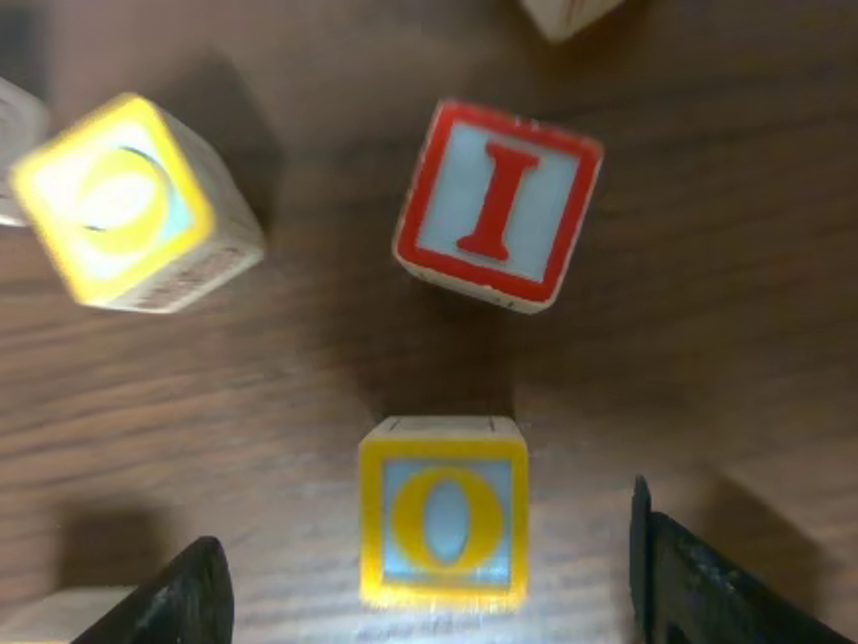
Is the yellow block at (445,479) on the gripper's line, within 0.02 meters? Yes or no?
yes
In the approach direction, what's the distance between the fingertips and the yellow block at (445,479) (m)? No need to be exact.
The yellow block at (445,479) is 0.02 meters ahead.
